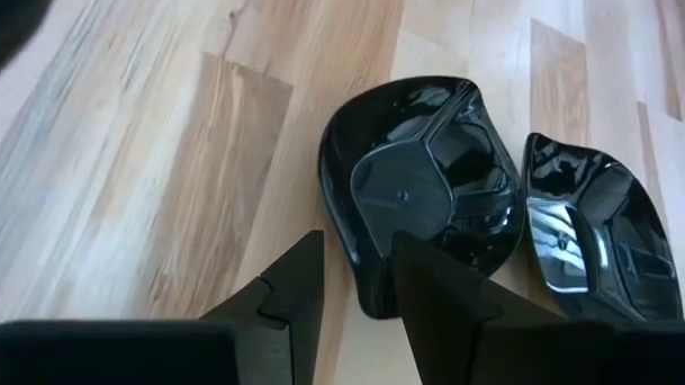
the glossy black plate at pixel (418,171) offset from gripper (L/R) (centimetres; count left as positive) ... -2
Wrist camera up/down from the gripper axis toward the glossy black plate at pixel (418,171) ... up
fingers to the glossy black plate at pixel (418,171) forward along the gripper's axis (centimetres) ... 3
